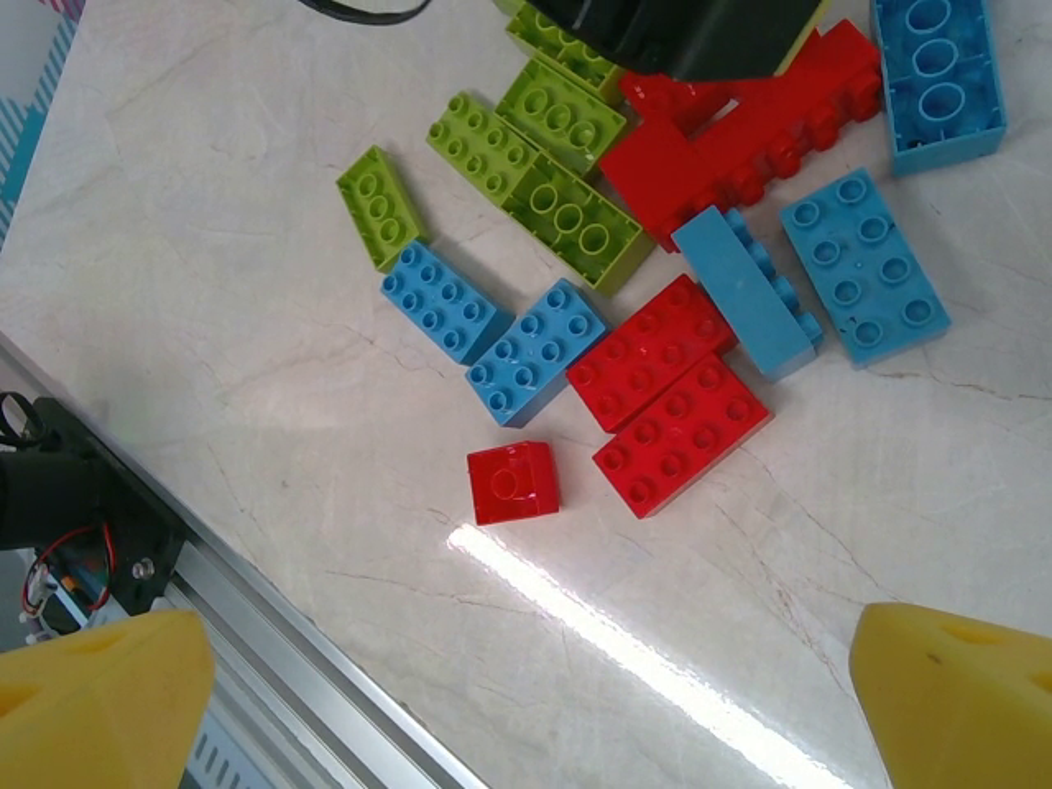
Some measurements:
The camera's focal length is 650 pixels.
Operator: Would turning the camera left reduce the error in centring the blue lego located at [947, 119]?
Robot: no
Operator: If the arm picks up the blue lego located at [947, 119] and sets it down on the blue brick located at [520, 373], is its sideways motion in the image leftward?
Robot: yes
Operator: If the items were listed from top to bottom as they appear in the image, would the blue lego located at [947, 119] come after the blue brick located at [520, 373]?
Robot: no
